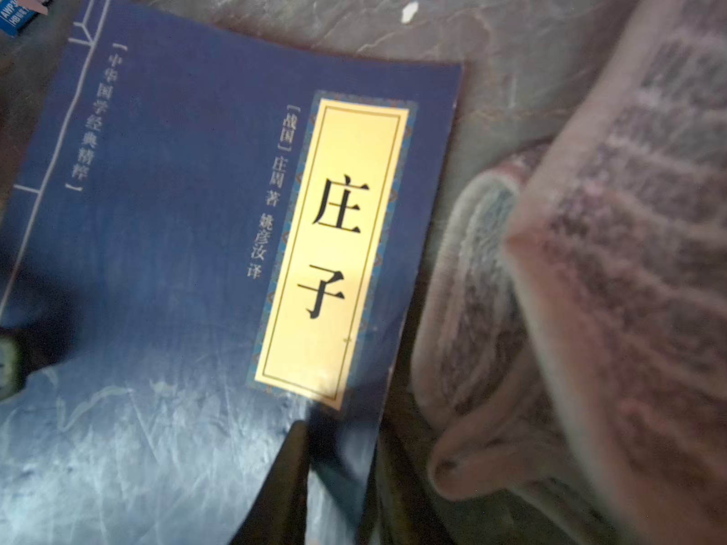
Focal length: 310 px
<question>So how far away from us is the spot at pixel (437,364) in this picture?</question>
<answer>Judging by eye, the spot at pixel (437,364) is 3.9 inches from the camera.</answer>
<question>Estimate the distance between the camera and the spot at pixel (373,400).</question>
<answer>The camera is separated from the spot at pixel (373,400) by 3.7 inches.</answer>
<question>Say the depth of the spot at pixel (297,474).</question>
<answer>Looking through the camera, the spot at pixel (297,474) is about 2.9 inches away.</answer>
<question>Camera-to-spot at pixel (275,207) range?</question>
<answer>Measured from the camera, the spot at pixel (275,207) is 4.0 inches away.</answer>
<question>Depth reading at the spot at pixel (226,441)?</question>
<answer>The z-distance from the camera to the spot at pixel (226,441) is 4.0 inches.</answer>
